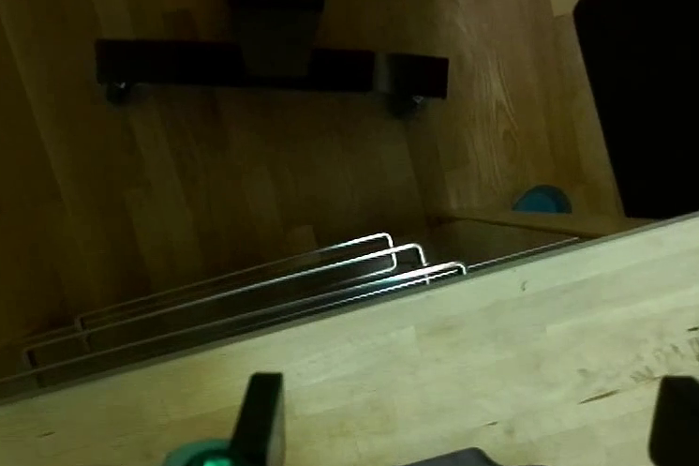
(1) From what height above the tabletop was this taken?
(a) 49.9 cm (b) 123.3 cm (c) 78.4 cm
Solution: a
